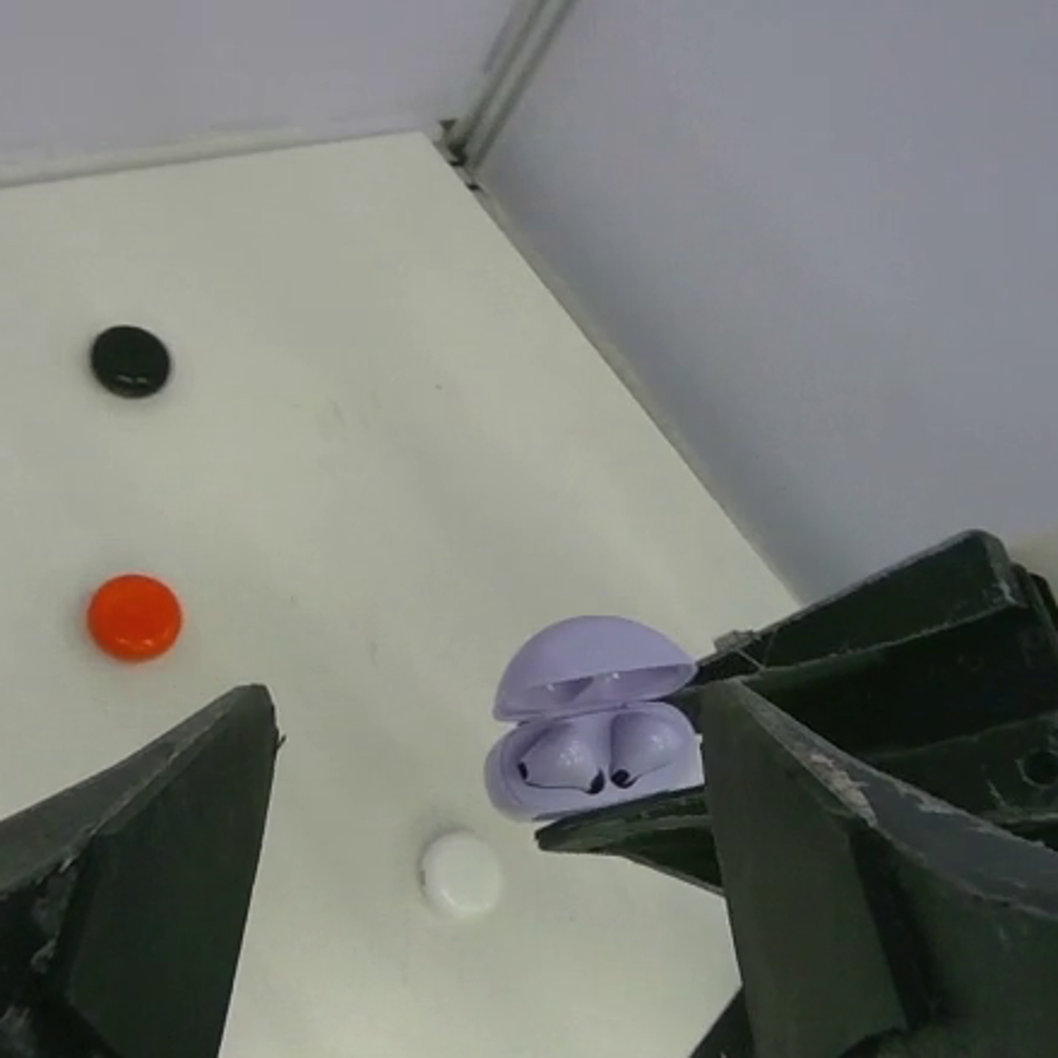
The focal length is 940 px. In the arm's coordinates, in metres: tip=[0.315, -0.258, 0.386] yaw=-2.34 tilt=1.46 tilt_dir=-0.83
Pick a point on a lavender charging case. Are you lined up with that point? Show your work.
Lavender charging case: at (592, 744)
Going straight down, the gripper lands at: (126, 1010)
Error right in the picture ≈ 0.047 m
Error up in the picture ≈ 0.016 m
Picture right, in the arm's axes = (cos(yaw), sin(yaw)) = (cos(-2.34), sin(-2.34)) = (-0.696, -0.718)
Picture up, in the arm's axes = (-sin(yaw), cos(yaw)) = (0.718, -0.696)
Move = error right × picture right + error up × picture up = 0.047 × (-0.696, -0.718) + 0.016 × (0.718, -0.696) = (-0.021, -0.045) m
New position = tip + move = (0.315, -0.258) + (-0.021, -0.045) = (0.294, -0.303) m
Length of the move = √((-0.021)² + (-0.045)²) = 0.050 m
Lined up (within 0.02 m)? 0.050 ≥ 0.02, so no
